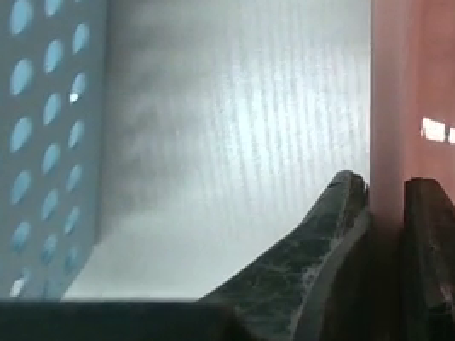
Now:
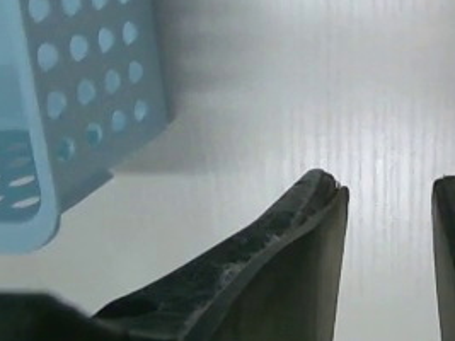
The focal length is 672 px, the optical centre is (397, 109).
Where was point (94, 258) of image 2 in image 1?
out of view
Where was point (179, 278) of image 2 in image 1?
on the gripper
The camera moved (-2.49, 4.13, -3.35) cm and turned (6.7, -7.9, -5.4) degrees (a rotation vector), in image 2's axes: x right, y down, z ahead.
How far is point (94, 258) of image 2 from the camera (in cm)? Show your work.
Match in image 1: out of view, so can't triangulate
Estimated depth: about 29.9 cm
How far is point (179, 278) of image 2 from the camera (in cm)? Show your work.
Match in image 1: it moves with the camera, so can't triangulate
Estimated depth: about 8.4 cm
